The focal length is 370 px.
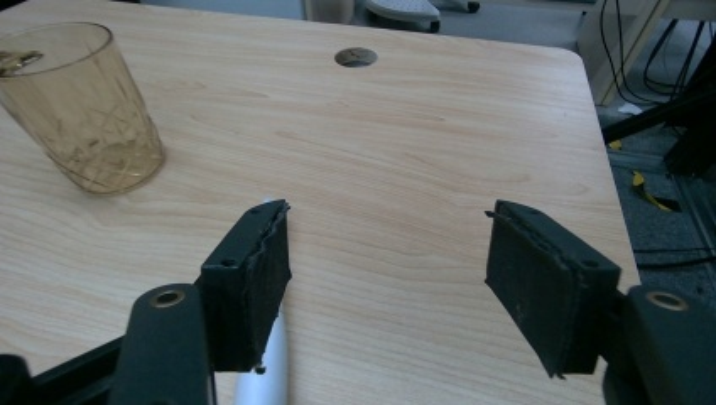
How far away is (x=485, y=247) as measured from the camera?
241mm

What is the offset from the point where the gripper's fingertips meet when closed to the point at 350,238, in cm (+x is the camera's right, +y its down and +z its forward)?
(-1.3, 1.8, 13.6)

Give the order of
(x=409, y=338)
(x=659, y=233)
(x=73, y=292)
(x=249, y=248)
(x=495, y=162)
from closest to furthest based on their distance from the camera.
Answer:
(x=249, y=248) < (x=409, y=338) < (x=73, y=292) < (x=495, y=162) < (x=659, y=233)

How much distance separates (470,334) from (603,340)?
142mm

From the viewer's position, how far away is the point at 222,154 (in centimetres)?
31.1

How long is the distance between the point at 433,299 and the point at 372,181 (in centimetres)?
10.6

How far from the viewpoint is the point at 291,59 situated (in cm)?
42.4

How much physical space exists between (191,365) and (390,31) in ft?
1.60

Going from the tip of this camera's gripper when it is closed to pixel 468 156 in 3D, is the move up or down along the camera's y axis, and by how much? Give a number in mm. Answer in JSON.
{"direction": "up", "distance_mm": 45}

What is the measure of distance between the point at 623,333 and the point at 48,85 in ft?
0.93

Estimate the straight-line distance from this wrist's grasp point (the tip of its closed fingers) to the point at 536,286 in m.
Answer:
0.05

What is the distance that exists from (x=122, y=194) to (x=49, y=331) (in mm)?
108

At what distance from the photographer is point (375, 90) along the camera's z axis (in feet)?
1.23

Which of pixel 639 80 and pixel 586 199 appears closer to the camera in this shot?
pixel 586 199

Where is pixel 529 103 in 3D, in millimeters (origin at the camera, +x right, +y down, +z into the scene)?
(167, -96, 354)

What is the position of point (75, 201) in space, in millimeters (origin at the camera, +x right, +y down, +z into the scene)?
(-214, 0, 276)

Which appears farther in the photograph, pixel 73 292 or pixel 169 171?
pixel 169 171

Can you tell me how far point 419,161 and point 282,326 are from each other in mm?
169

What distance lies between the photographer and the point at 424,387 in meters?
0.18

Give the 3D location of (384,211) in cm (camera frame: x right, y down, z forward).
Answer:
(1.9, 0.7, 26.4)

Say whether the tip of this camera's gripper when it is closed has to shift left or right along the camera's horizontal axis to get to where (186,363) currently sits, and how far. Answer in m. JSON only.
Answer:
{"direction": "left", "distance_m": 0.033}

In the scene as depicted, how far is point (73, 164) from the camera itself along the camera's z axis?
0.26m

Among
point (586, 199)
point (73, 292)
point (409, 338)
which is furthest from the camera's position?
point (586, 199)

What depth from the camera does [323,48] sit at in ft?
1.45

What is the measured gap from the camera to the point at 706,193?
111.0 centimetres

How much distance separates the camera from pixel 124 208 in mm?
271

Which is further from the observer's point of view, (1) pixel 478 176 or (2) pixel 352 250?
(1) pixel 478 176
